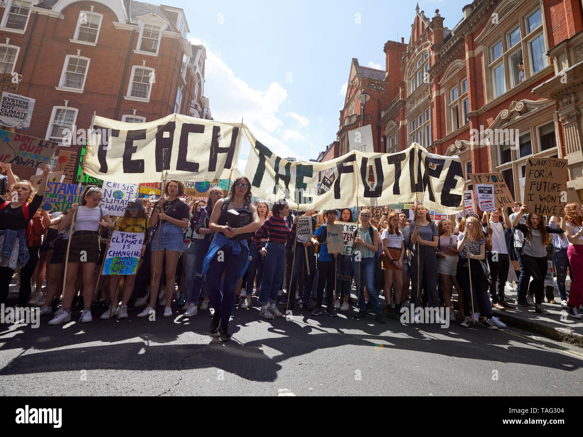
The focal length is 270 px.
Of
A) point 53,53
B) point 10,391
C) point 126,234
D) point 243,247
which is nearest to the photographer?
point 10,391

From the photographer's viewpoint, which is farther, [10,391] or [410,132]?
[410,132]

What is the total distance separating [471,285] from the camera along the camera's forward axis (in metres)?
5.22

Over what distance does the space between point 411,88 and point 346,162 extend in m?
19.5

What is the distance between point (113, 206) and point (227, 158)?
88.0 inches

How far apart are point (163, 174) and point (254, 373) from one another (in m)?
3.76

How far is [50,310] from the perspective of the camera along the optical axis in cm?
454

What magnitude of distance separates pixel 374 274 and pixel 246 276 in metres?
3.10

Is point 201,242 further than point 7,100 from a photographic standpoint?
No

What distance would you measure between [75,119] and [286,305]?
2083 cm

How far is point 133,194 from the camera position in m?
5.25

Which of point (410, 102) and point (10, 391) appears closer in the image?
point (10, 391)

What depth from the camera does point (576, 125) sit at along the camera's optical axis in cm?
923

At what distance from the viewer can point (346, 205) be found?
5.75 metres

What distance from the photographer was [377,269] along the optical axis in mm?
6813

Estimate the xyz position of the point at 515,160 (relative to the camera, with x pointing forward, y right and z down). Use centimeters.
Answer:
(1200, 977, -252)

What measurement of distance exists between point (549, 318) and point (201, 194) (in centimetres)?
1007

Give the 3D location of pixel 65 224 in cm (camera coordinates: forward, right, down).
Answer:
(441, -367, 9)

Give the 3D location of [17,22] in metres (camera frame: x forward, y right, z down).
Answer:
(18.94, -19.09, -13.68)

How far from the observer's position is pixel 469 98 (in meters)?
14.7

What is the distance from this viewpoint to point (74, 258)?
4.25m

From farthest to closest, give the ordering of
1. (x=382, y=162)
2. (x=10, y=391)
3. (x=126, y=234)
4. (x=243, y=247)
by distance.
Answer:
(x=382, y=162)
(x=126, y=234)
(x=243, y=247)
(x=10, y=391)

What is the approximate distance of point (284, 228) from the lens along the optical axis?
5.49 metres
